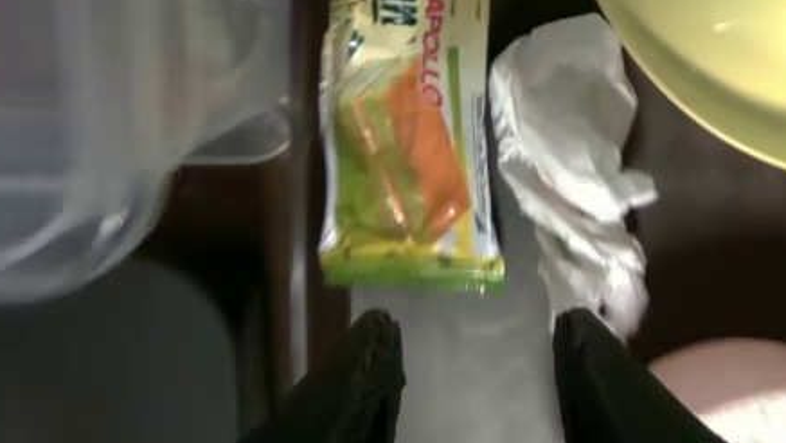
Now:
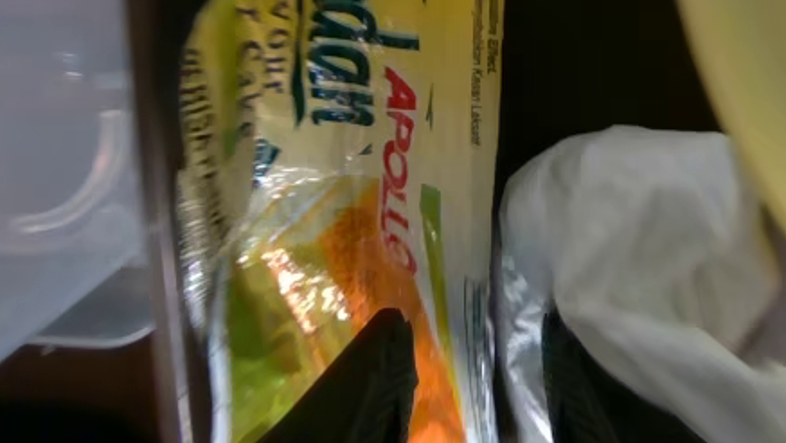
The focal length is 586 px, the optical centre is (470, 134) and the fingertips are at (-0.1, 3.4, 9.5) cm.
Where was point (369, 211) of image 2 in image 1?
[412, 76]
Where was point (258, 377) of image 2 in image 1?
[349, 170]
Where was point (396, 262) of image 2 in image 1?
[429, 102]
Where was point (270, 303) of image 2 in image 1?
[354, 132]
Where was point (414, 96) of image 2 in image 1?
[442, 3]
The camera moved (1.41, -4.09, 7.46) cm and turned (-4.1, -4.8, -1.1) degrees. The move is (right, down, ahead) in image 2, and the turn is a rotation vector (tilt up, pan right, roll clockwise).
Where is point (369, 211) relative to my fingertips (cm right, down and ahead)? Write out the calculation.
Match in image 1: (412, 76)
Lens distortion: small
With the camera's turn undone = (412, 76) rotated by (4.1, 4.8, 1.1) degrees = (463, 33)
Parallax in y = 33 - 211 = -178 px
Pixels from centre = 33 - 134 = -101 px
Depth = (focal length * move down - pixels from centre * move ahead) / parallax = (586 * (-4.09) - (-101) * 7.46) / (-178) = (-2396.74 - (-753.46)) / (-178) = -1643.28 / (-178) = 9.2 cm
Right of the camera = (x - centre x) * depth / focal length = (369 - 470) * 9.2 / 586 = -1.6 cm
Down from the camera = (y - centre y) * depth / focal length = (211 - 134) * 9.2 / 586 = 1.2 cm
From the fingertips = (right, down, depth) - fingertips = (-1.6, 1.2, 9.2) - (-0.1, 3.4, 9.5) = (-1.5, -2.2, -0.3) cm
Would closing now pinch that exact spot? no
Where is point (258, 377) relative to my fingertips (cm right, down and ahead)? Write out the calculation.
Match in image 1: (349, 170)
Lens distortion: small
With the camera's turn undone = (349, 170) rotated by (4.1, 4.8, 1.1) degrees = (399, 126)
Parallax in y = 126 - 377 = -251 px
Pixels from centre = 126 - 134 = -8 px
Depth = (focal length * move down - pixels from centre * move ahead) / parallax = (586 * (-4.09) - (-8) * 7.46) / (-251) = (-2396.74 - (-59.68)) / (-251) = -2337.06 / (-251) = 9.3 cm
Right of the camera = (x - centre x) * depth / focal length = (258 - 470) * 9.3 / 586 = -3.4 cm
Down from the camera = (y - centre y) * depth / focal length = (377 - 134) * 9.3 / 586 = 3.9 cm
From the fingertips = (right, down, depth) - fingertips = (-3.4, 3.9, 9.3) - (-0.1, 3.4, 9.5) = (-3.3, 0.5, -0.2) cm
Would closing now pinch that exact spot? maybe
